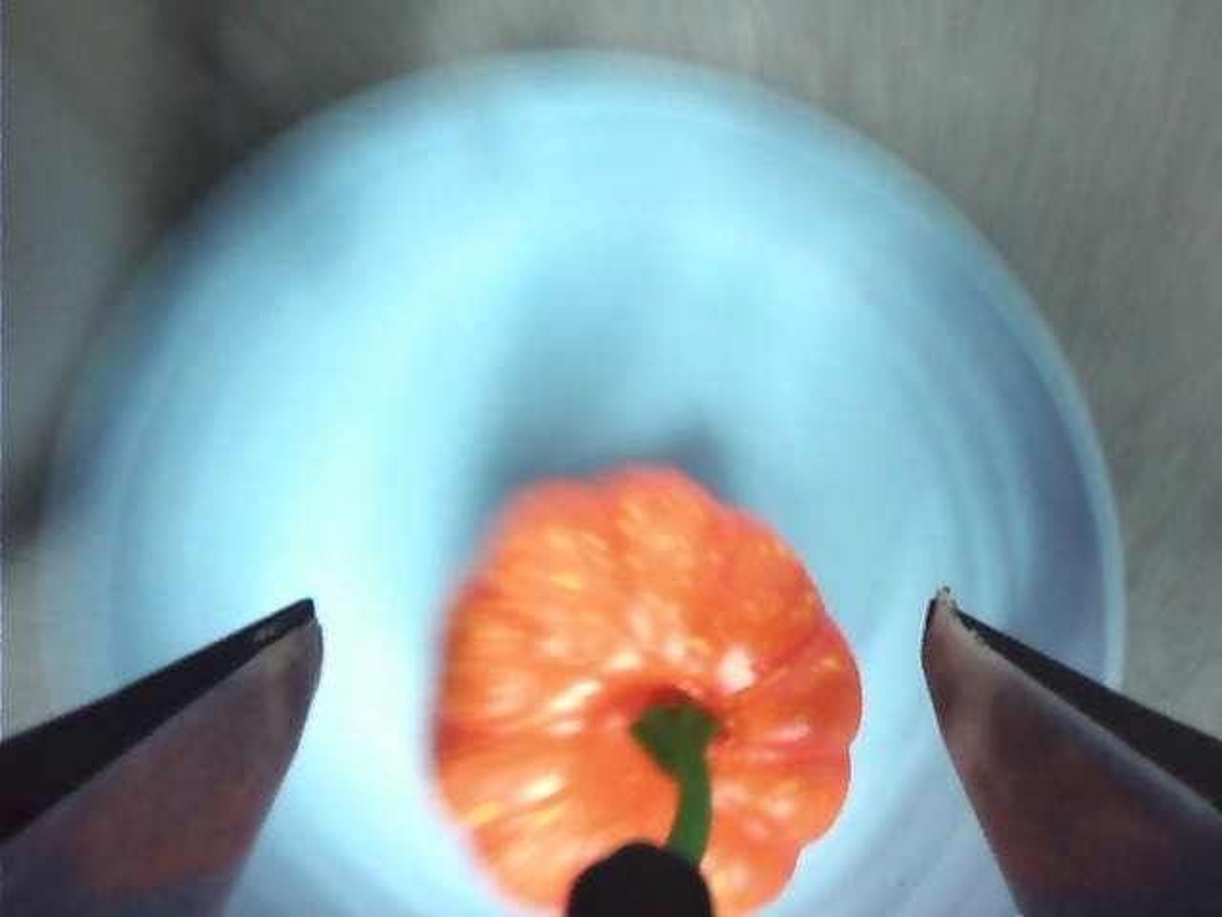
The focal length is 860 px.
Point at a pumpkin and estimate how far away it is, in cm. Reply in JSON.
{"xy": [640, 669], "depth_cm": 13.4}
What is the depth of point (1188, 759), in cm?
8.7
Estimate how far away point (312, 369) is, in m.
0.187
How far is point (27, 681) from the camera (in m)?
0.193
